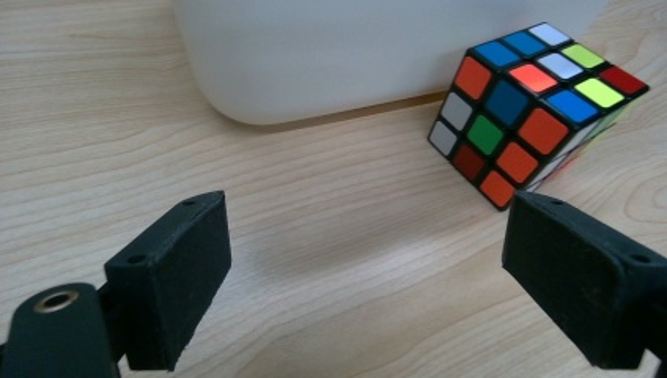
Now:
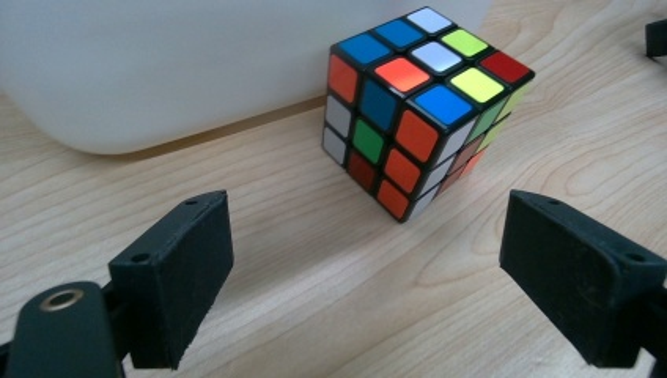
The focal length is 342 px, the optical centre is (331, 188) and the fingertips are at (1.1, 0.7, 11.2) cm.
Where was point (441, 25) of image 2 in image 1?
[560, 40]
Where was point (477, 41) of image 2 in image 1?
[594, 56]
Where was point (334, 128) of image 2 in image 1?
[448, 122]
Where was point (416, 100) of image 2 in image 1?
[547, 99]
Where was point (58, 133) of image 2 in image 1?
[217, 102]
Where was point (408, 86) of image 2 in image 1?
[540, 87]
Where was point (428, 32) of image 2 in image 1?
[549, 44]
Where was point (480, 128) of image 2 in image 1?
[594, 132]
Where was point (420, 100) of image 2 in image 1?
[551, 100]
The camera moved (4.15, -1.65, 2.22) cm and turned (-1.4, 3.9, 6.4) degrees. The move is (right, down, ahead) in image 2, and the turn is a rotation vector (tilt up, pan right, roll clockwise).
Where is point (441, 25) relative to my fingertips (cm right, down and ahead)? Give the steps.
Same point in image 1: (560, 40)
Lens distortion: small
Corrected for the turn = (560, 40) rotated by (1.4, -3.9, -6.4) degrees = (513, 13)
Parallax in x = 513 - 441 = 72 px
Pixels from centre = 513 - 331 = 182 px
Depth = (focal length * move right - pixels from centre * move ahead) / parallax = (342 * 4.15 - 182 * 2.22) / 72 = (1419.3 - 404.04) / 72 = 1015.26 / 72 = 14.1 cm
Right of the camera = (x - centre x) * depth / focal length = (441 - 331) * 14.1 / 342 = 4.5 cm
Down from the camera = (y - centre y) * depth / focal length = (25 - 188) * 14.1 / 342 = -6.7 cm
From the fingertips = (right, down, depth) - fingertips = (4.5, -6.7, 14.1) - (1.1, 0.7, 11.2) = (3.4, -7.4, 2.9) cm
Between the fingers? no
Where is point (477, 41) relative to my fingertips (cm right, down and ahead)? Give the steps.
Same point in image 1: (594, 56)
Lens distortion: small
Corrected for the turn = (594, 56) rotated by (1.4, -3.9, -6.4) degrees = (545, 26)
Parallax in x = 545 - 477 = 68 px
Pixels from centre = 545 - 331 = 214 px
Depth = (focal length * move right - pixels from centre * move ahead) / parallax = (342 * 4.15 - 214 * 2.22) / 68 = (1419.3 - 475.08) / 68 = 944.22 / 68 = 13.9 cm
Right of the camera = (x - centre x) * depth / focal length = (477 - 331) * 13.9 / 342 = 5.9 cm
Down from the camera = (y - centre y) * depth / focal length = (41 - 188) * 13.9 / 342 = -6.0 cm
From the fingertips = (right, down, depth) - fingertips = (5.9, -6.0, 13.9) - (1.1, 0.7, 11.2) = (4.8, -6.7, 2.7) cm
Between the fingers? no
